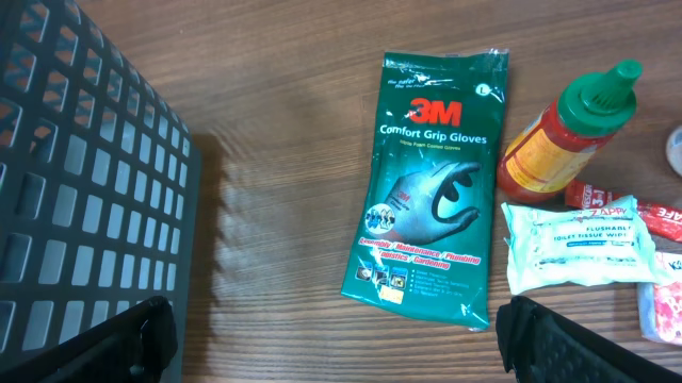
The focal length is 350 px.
### So in this frame, is the gripper off to the right or the left of the white packet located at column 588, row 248? Return JSON.
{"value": "left"}

### Considering only horizontal position, should the bottle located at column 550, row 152 be moved right or left to be centred in the frame? Return JSON.
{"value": "left"}

### If the white packet were slid to the bottle, which way would it move in the image, down or up? Return JSON.
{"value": "up"}

### For moving the white packet to the green ribbed lid, state the direction in the image: up or down. Return JSON.
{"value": "up"}

### Holding the green ribbed lid in place, does the gripper have to shift left to align with it horizontally? Return JSON.
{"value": false}

